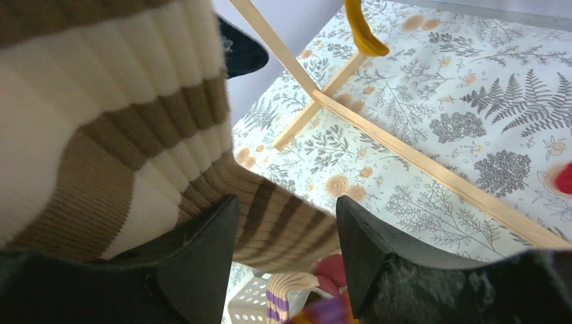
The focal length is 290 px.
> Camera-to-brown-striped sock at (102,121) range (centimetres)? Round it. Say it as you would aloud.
Nine centimetres
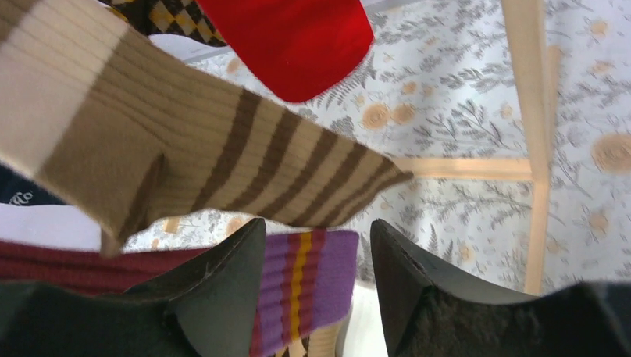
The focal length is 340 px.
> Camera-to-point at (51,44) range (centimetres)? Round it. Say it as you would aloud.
Twelve centimetres
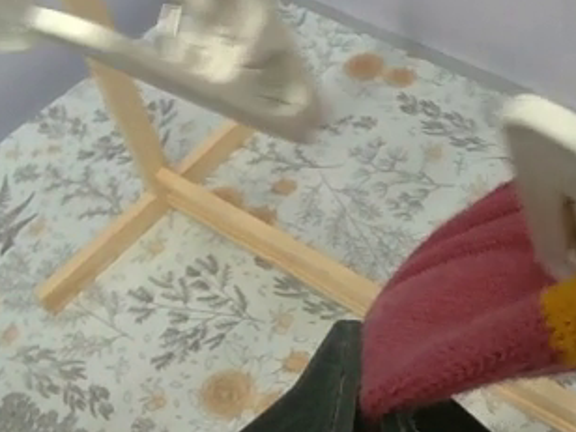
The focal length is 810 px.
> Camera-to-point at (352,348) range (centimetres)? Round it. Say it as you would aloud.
Twelve centimetres
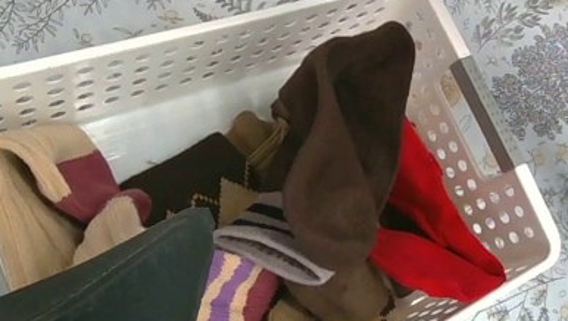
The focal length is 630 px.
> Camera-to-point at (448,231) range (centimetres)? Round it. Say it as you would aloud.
Thirty-eight centimetres
